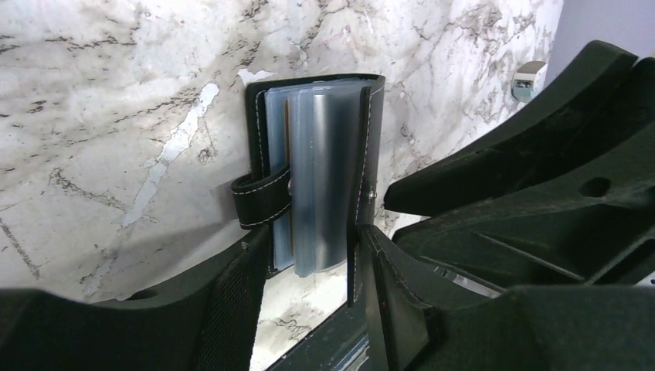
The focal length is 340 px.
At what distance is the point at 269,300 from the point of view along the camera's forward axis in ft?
0.64

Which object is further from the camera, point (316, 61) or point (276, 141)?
point (316, 61)

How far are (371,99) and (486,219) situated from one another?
6.8cm

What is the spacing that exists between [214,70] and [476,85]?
29.8cm

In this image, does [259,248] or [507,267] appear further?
[507,267]

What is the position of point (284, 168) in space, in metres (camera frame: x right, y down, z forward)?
(-0.021, -0.009, 0.151)

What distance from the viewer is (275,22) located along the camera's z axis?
0.478 ft

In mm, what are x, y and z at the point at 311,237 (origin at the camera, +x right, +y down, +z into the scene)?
(-9, 23, 165)

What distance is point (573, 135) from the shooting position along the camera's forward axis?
0.16 m

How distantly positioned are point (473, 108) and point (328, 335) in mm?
270

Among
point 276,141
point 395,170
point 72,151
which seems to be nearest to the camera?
point 72,151

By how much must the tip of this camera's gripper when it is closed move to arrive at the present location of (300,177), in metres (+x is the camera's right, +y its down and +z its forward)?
(-0.006, -0.024, 0.002)

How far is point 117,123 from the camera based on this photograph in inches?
4.37

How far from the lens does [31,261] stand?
10.4 cm

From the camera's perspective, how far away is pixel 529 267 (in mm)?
153

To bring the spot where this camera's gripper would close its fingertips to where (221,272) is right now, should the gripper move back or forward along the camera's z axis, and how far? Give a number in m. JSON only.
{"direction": "back", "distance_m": 0.060}

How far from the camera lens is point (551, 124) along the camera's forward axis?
154mm

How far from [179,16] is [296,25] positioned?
56mm

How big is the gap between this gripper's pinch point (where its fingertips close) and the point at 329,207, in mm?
16

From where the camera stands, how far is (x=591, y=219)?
0.14 m

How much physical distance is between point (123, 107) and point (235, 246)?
0.06 m

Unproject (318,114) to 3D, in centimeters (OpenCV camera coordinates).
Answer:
(-0.5, -3.2, 14.1)

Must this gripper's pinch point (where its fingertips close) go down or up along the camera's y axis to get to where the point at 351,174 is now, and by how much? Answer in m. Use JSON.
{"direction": "up", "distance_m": 0.026}

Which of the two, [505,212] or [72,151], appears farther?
[505,212]

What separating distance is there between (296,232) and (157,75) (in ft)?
0.29

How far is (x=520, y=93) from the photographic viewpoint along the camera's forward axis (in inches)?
17.66

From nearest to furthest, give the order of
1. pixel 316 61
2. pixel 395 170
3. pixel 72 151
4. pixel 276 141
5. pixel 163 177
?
1. pixel 72 151
2. pixel 163 177
3. pixel 276 141
4. pixel 316 61
5. pixel 395 170
